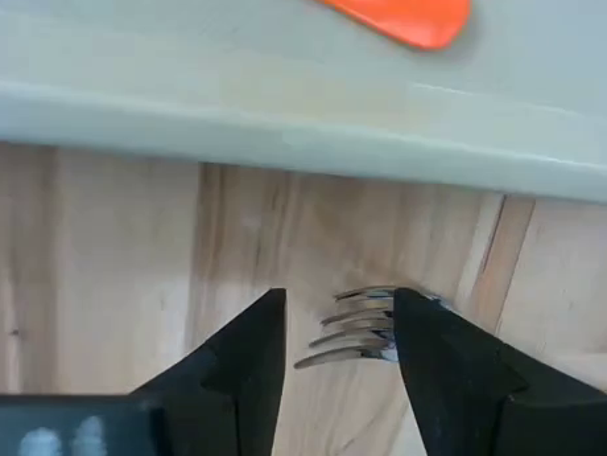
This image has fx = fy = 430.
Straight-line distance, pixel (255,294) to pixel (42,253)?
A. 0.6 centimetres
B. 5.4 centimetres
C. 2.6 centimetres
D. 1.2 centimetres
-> B.
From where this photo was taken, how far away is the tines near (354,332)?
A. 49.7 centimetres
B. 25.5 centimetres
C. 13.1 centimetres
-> C.
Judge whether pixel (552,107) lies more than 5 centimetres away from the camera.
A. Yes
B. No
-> A.
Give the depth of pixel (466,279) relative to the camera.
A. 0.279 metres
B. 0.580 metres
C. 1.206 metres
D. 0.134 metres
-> D.
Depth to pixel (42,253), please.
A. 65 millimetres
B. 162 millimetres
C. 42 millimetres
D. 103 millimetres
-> D.
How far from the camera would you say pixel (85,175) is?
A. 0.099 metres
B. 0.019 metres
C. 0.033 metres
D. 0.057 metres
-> A.
